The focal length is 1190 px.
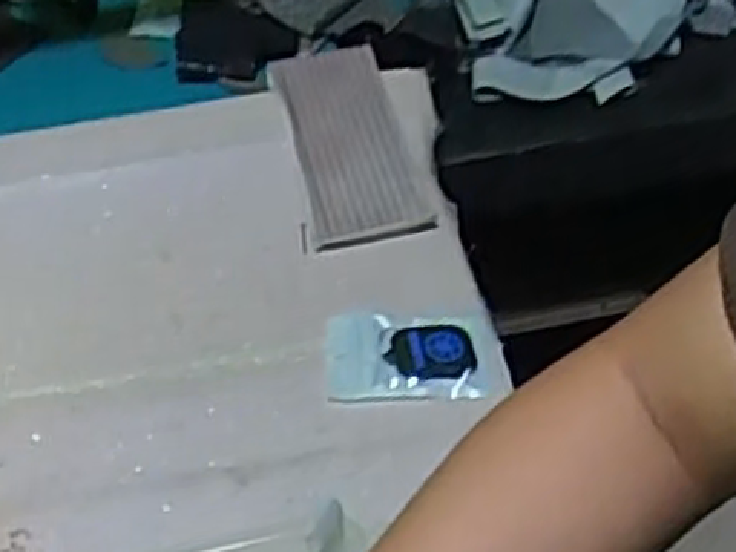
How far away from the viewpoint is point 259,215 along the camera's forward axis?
2.576 ft

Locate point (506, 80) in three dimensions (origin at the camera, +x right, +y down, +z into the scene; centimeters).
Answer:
(11.9, -16.9, 103.9)

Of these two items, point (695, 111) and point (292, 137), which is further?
point (695, 111)

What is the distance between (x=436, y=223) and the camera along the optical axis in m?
0.778

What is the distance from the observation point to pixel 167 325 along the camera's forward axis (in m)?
0.731

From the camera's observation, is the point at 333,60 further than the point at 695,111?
No

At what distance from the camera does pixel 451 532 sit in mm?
368

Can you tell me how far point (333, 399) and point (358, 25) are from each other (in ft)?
1.581

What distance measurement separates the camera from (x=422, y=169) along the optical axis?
817 millimetres

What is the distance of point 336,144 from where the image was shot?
0.822 metres

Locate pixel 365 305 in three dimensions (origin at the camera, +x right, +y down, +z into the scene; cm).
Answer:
(-0.2, 1.8, 73.0)

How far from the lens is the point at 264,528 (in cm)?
64.0

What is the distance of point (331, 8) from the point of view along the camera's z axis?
1.091m

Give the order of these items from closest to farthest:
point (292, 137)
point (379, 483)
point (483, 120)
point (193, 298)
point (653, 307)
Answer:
point (653, 307)
point (379, 483)
point (193, 298)
point (292, 137)
point (483, 120)

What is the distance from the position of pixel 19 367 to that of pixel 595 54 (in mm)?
571

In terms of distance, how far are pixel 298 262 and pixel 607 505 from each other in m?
0.428

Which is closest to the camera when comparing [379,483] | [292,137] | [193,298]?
[379,483]

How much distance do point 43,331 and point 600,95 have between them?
531 millimetres

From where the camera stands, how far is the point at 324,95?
84.6cm

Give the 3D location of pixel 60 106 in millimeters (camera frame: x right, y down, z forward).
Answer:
(-302, -167, 1157)

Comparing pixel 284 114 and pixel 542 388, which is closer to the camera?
pixel 542 388

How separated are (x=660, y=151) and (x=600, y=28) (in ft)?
0.384

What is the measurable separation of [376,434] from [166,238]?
8.36 inches
